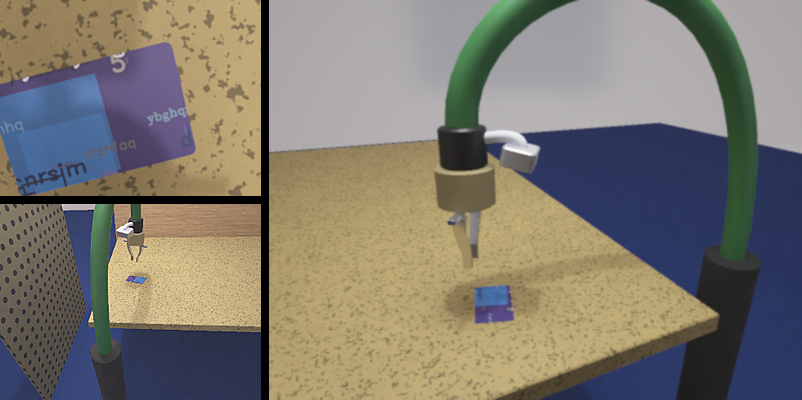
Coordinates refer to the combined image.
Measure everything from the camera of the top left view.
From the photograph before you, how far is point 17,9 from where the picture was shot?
0.692 feet

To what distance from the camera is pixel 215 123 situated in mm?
218

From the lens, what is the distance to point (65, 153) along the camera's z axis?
219 millimetres

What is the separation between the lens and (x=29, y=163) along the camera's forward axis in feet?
0.720

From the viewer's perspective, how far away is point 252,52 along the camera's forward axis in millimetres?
214

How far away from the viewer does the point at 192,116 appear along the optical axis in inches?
8.56
